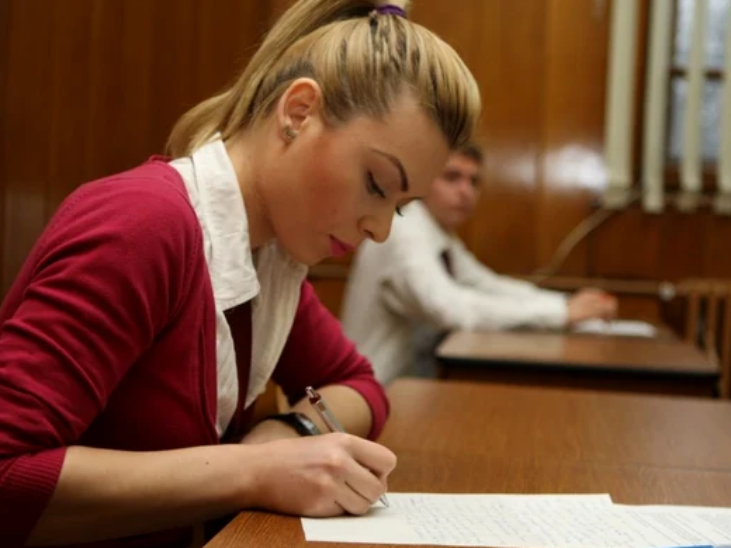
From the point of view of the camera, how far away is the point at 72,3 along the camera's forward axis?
1766 mm

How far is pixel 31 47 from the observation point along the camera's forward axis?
166 cm

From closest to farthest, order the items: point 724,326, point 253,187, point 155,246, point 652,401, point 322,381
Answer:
point 155,246, point 253,187, point 322,381, point 652,401, point 724,326

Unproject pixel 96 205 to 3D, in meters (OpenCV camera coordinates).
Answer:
(-0.26, -0.06, 1.07)

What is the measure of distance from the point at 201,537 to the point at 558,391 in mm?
947

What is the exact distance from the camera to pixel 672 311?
4.44 meters

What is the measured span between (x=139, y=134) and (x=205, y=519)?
1113mm

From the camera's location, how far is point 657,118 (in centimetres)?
438

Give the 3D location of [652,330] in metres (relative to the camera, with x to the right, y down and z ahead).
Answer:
(0.89, 0.18, 3.40)

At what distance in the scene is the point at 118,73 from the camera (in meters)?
1.93

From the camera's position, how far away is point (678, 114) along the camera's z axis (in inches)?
176

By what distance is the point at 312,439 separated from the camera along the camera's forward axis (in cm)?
109

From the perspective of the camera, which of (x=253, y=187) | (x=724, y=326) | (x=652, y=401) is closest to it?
(x=253, y=187)

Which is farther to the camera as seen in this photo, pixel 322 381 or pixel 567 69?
pixel 567 69

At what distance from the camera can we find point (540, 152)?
4513 millimetres

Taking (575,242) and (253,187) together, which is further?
(575,242)

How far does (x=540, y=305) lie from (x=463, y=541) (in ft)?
7.75

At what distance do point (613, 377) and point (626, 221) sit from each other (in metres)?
2.13

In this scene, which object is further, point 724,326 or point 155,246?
point 724,326

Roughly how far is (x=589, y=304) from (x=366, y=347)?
0.69 meters

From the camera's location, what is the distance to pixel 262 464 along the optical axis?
3.44ft

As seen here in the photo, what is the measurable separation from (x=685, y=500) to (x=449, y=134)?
0.50 meters

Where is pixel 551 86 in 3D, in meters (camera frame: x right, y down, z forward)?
(0.76, -0.76, 4.50)
